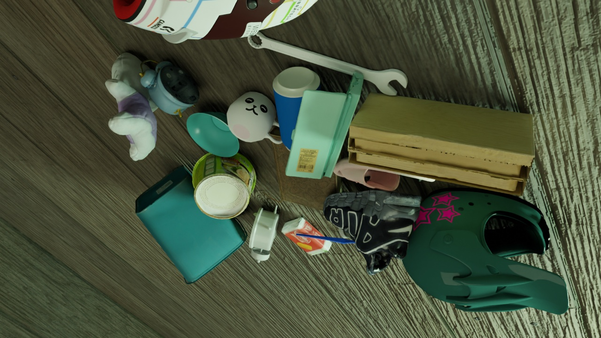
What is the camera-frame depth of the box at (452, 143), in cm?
65.4
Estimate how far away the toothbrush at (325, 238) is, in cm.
105.8
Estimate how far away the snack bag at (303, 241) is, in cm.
110.9
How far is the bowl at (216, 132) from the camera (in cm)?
90.7
